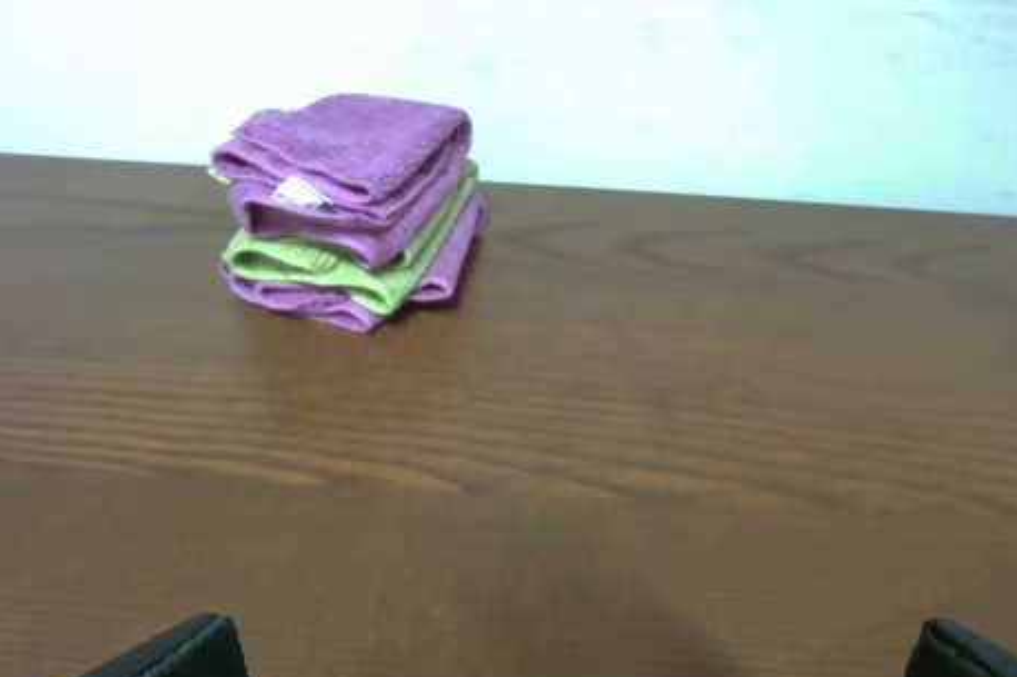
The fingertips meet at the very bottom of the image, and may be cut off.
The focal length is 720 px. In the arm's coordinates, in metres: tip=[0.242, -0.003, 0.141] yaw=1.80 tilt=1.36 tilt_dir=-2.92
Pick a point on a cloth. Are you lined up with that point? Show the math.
Cloth: at (265, 258)
Where the gripper would land if it went straight down: below the image
Error right in the image ≈ -0.169 m
Error up in the image ≈ 0.321 m
Image right, in the arm's axes = (cos(yaw), sin(yaw)) = (cos(1.80), sin(1.80)) = (-0.227, 0.974)
Image up, in the arm's axes = (-sin(yaw), cos(yaw)) = (-0.974, -0.227)
Move = error right · image right + error up · image up = -0.169 · (-0.227, 0.974) + 0.321 · (-0.974, -0.227) = (-0.274, -0.237) m
New position = tip + move = (0.242, -0.003) + (-0.274, -0.237) = (-0.032, -0.240) m
Length of the move = √((-0.274)² + (-0.237)²) = 0.362 m
Lined up (within 0.02 m)? 0.362 ≥ 0.02, so no
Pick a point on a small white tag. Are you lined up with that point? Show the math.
Small white tag: at (294, 192)
Where the gripper would land if it went straight down: below the image
Error right in the image ≈ -0.138 m
Error up in the image ≈ 0.301 m
Image right, in the arm's axes = (cos(yaw), sin(yaw)) = (cos(1.80), sin(1.80)) = (-0.227, 0.974)
Image up, in the arm's axes = (-sin(yaw), cos(yaw)) = (-0.974, -0.227)
Move = error right · image right + error up · image up = -0.138 · (-0.227, 0.974) + 0.301 · (-0.974, -0.227) = (-0.262, -0.203) m
New position = tip + move = (0.242, -0.003) + (-0.262, -0.203) = (-0.020, -0.206) m
Length of the move = √((-0.262)² + (-0.203)²) = 0.331 m
Lined up (within 0.02 m)? 0.331 ≥ 0.02, so no
